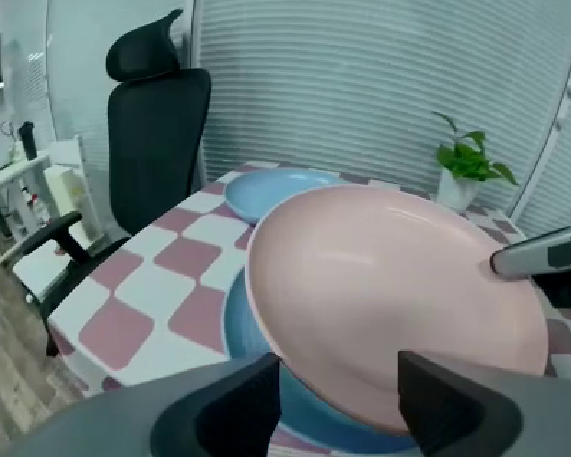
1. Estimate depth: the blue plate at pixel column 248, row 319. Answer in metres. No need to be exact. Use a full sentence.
From the viewpoint of this photo, the blue plate at pixel column 248, row 319 is 0.18 metres away.
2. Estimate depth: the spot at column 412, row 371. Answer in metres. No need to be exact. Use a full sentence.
From the viewpoint of this photo, the spot at column 412, row 371 is 0.06 metres away.
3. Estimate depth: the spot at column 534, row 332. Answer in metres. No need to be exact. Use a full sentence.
From the viewpoint of this photo, the spot at column 534, row 332 is 0.09 metres away.
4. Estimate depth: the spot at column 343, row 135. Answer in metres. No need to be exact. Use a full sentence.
From the viewpoint of this photo, the spot at column 343, row 135 is 0.58 metres away.
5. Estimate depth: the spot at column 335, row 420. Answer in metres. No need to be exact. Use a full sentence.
From the viewpoint of this photo, the spot at column 335, row 420 is 0.10 metres away.
